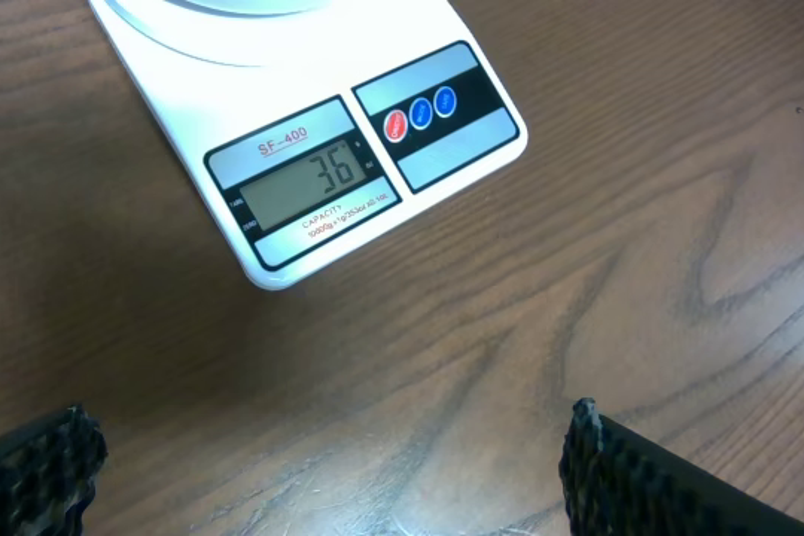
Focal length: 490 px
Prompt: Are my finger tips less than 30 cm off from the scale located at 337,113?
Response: yes

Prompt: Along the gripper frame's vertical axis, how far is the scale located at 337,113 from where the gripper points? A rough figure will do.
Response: up: 4 cm

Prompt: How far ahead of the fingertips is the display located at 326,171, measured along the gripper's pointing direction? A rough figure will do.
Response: around 13 cm

